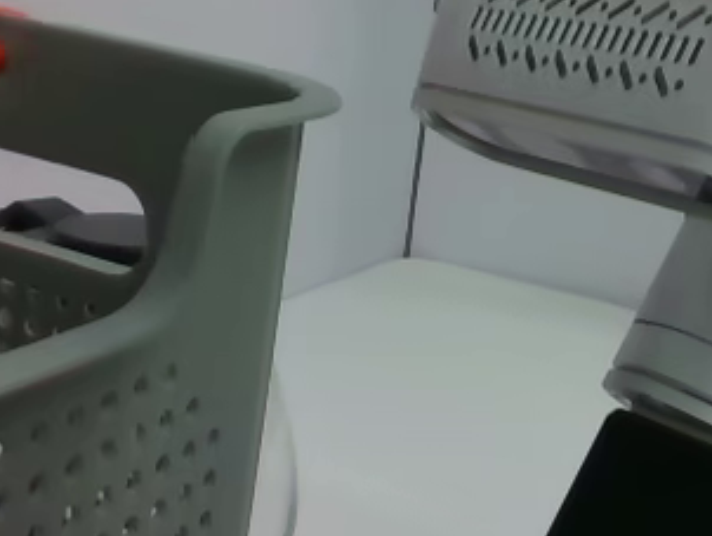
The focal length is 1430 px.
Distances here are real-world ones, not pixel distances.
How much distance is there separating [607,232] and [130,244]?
511 millimetres

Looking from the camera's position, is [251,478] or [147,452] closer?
[147,452]

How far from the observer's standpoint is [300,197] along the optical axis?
2.734 ft

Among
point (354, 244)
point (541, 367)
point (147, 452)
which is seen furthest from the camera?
point (354, 244)

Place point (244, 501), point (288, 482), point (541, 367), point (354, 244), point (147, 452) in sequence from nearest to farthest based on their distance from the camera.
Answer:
point (147, 452), point (244, 501), point (288, 482), point (541, 367), point (354, 244)

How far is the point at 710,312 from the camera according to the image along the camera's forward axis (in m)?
0.281

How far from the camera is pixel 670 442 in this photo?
27.9 centimetres

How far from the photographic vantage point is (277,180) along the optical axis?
31.9 centimetres

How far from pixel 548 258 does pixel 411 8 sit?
18.1 cm

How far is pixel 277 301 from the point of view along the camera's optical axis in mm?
338

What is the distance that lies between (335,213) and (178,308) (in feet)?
1.938

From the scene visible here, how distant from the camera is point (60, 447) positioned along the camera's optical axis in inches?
10.56

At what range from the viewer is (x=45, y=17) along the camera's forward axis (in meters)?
0.622

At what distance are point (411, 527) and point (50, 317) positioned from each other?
0.199 meters

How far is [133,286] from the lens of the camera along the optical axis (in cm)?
39.4

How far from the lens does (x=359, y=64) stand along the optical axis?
2.810 ft

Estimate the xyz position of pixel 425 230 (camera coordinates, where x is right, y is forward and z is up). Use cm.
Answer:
(4.6, 95.5, 2.5)

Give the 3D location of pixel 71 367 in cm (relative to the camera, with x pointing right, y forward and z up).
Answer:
(-4.9, 25.5, -1.7)

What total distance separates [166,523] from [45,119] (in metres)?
0.137

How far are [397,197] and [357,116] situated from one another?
8.3 cm

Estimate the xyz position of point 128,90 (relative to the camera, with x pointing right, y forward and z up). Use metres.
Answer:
(-0.059, 0.384, 0.046)

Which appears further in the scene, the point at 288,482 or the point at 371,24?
the point at 371,24
